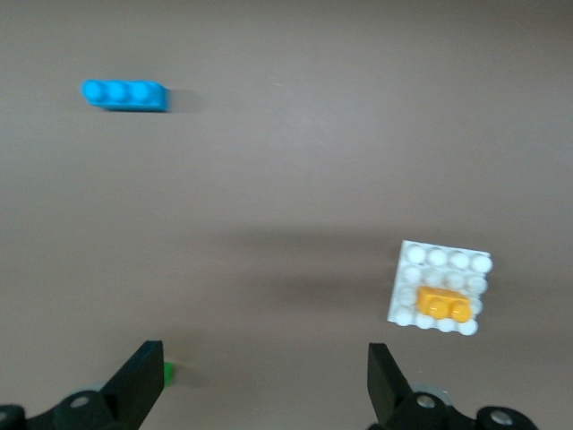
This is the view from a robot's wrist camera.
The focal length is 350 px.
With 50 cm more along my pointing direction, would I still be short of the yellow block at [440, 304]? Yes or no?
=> No
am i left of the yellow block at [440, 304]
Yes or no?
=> Yes
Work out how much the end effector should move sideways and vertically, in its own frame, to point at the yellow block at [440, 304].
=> 21.6 cm to the right, 8.0 cm down
